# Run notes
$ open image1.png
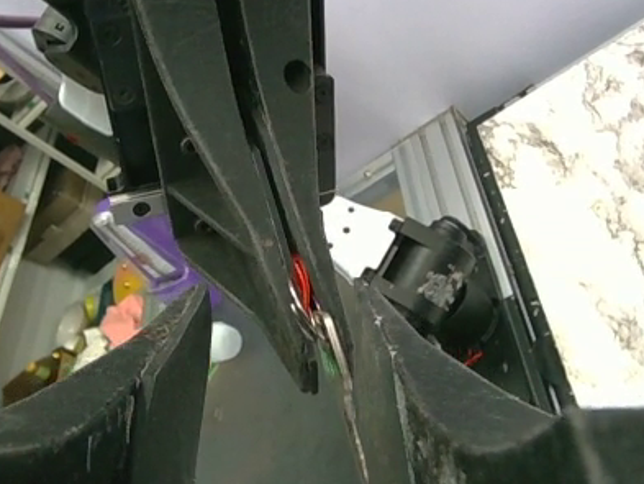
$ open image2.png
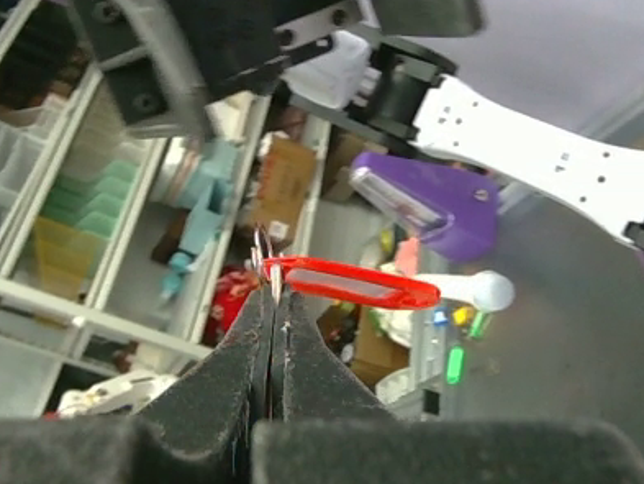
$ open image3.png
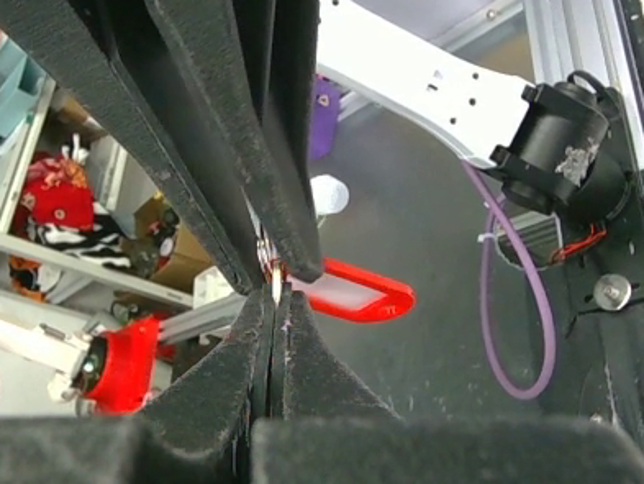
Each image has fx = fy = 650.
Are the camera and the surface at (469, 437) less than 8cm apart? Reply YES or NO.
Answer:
YES
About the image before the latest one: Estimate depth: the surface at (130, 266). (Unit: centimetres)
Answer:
Around 242.6cm
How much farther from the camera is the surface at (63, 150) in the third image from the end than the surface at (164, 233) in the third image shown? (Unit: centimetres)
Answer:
37.1cm
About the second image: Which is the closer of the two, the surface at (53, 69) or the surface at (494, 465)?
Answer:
The surface at (494, 465)
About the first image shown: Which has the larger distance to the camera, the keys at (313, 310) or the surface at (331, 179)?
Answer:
The surface at (331, 179)
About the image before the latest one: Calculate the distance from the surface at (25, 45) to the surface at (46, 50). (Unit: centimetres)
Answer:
Around 7.6cm
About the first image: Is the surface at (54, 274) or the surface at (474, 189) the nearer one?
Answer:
The surface at (474, 189)
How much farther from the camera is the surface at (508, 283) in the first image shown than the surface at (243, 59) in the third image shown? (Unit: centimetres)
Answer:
48.3cm
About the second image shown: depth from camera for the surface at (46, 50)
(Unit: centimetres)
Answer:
Around 237.6cm
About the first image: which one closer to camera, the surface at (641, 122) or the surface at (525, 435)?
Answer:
The surface at (525, 435)
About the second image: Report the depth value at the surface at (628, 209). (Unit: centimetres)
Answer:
Around 43.1cm
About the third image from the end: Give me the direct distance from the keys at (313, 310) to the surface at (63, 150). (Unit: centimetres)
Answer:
Around 276.8cm
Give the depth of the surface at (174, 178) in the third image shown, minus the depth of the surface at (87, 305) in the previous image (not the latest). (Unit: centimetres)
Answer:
-179.4cm
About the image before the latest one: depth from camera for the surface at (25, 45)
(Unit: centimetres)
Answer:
Around 234.8cm
